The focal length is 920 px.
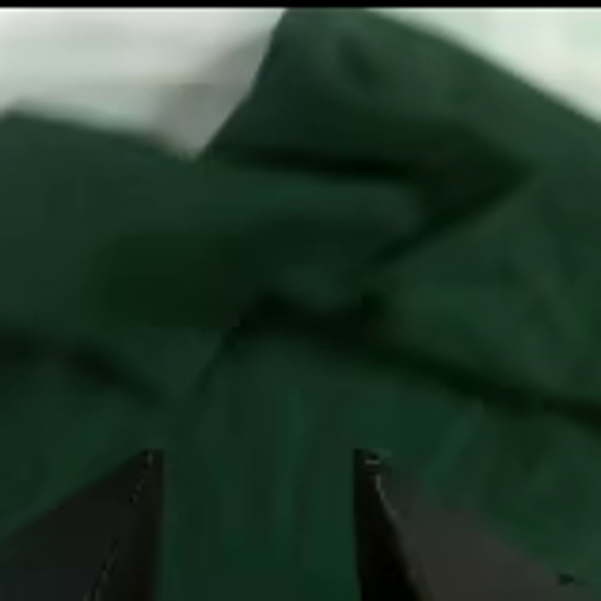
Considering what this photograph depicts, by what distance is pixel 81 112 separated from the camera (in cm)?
30.9

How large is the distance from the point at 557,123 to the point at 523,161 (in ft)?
0.091

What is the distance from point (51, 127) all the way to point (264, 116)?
7.9 cm

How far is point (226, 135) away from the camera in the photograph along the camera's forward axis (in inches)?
13.10

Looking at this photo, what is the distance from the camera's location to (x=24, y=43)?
0.298 metres

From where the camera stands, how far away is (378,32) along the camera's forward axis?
1.161ft

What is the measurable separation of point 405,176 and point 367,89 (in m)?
0.037

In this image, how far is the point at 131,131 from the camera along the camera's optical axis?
12.54 inches

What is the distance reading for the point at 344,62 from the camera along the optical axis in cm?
34.8

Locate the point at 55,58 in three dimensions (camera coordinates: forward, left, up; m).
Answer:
(0.303, 0.081, 0.080)

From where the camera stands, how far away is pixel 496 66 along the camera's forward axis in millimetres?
385

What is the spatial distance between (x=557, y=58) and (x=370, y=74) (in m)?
0.098

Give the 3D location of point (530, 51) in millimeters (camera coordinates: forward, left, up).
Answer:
(394, -97, 105)

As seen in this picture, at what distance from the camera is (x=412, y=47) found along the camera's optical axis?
1.191ft

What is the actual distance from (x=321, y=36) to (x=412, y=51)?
1.64 inches

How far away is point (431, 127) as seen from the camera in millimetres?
367

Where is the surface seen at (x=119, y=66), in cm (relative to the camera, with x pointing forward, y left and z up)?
(31.4, 6.2, 8.0)

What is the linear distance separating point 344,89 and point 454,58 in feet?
0.180
